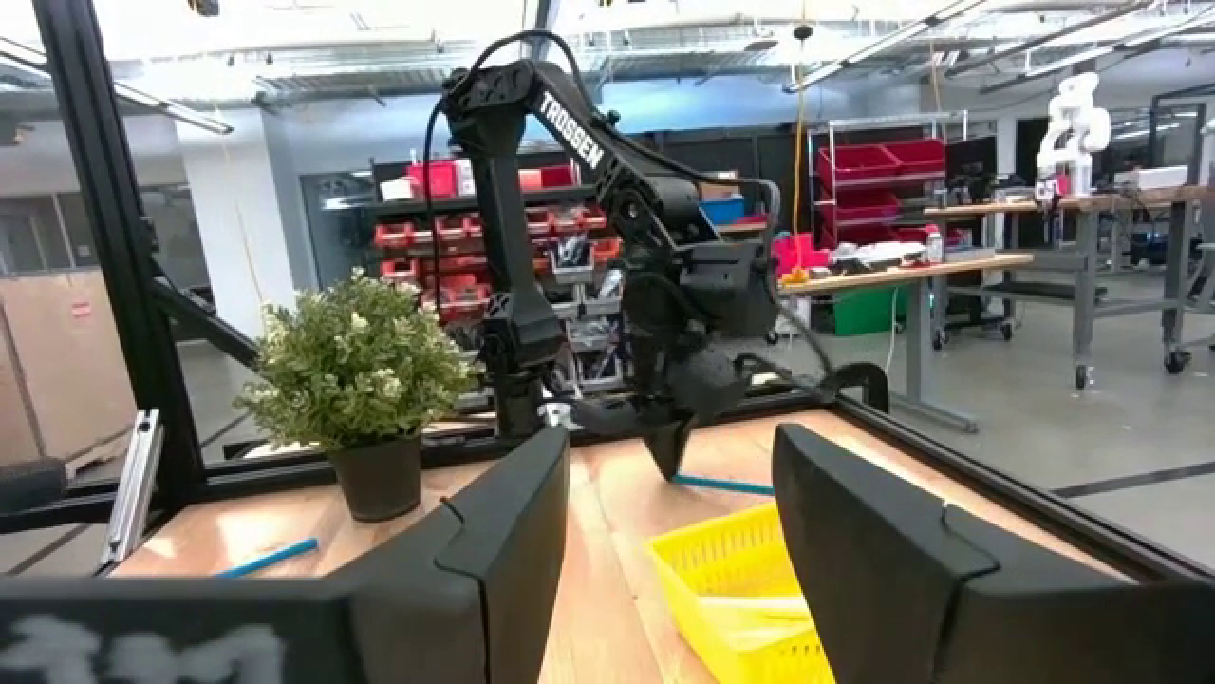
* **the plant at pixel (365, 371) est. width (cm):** 18.2
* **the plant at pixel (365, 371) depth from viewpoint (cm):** 50.6
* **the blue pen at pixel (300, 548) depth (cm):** 51.7
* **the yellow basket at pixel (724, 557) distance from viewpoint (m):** 0.384
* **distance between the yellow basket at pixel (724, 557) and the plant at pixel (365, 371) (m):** 0.321
